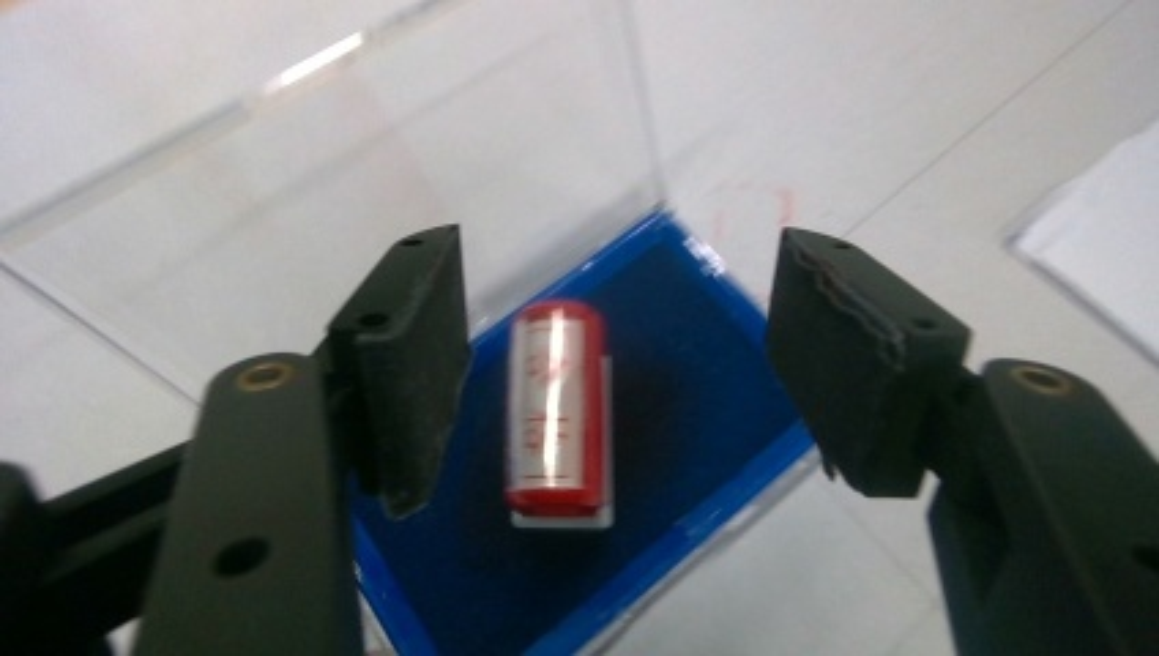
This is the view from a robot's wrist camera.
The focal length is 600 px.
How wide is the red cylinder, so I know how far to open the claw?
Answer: 2.5 cm or so.
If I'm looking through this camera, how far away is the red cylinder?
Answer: The camera is 13.6 cm from the red cylinder.
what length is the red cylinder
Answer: It's about 5.5 cm long.
